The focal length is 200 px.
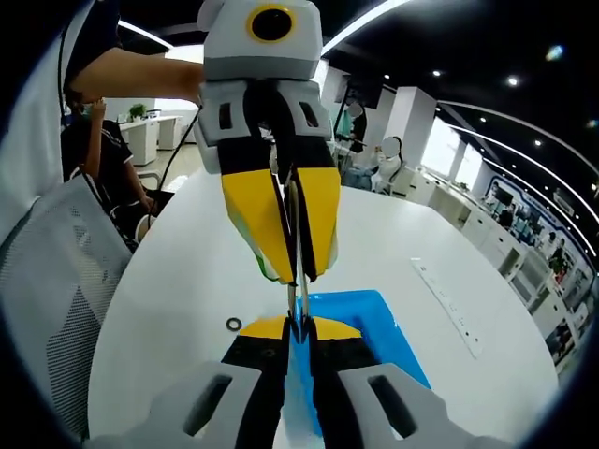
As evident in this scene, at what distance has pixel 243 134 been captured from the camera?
8.7cm

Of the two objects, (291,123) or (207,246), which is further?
(207,246)

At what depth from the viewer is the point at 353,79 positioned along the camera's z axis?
4.713 feet

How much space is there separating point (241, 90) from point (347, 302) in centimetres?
25.1

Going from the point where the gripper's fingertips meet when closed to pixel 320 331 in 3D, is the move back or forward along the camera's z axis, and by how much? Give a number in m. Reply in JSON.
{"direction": "back", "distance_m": 0.038}

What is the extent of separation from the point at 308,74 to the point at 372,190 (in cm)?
221.0

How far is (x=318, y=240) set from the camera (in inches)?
3.21

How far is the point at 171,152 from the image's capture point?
9.904 ft

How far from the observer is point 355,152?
2241 millimetres

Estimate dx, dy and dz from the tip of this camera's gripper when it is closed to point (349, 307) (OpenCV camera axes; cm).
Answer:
(6.0, 4.4, 12.0)

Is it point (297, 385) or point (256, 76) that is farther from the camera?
point (297, 385)

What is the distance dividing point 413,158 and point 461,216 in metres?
1.711

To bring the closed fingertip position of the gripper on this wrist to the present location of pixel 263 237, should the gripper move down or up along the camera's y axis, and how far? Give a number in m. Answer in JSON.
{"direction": "up", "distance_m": 0.059}

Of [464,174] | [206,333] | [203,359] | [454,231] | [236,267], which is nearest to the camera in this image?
[203,359]

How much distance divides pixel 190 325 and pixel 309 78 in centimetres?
27.4

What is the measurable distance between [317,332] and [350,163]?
7.862 feet

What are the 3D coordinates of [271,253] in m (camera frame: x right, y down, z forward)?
(-0.012, 0.009, 0.075)

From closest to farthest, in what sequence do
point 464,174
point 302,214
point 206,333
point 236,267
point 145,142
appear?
point 302,214 → point 206,333 → point 236,267 → point 145,142 → point 464,174

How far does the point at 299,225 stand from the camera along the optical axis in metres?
0.087

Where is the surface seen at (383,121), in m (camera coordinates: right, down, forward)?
(1.855, -2.461, 3.760)

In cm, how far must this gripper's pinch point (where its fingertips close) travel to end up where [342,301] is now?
12.1

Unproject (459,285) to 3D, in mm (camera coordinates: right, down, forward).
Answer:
(411, 149, 380)

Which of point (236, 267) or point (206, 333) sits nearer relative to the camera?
point (206, 333)

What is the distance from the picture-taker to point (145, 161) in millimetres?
2248

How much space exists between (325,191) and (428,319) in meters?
0.340

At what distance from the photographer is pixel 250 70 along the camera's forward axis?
9.6cm

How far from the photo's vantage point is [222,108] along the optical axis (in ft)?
0.299
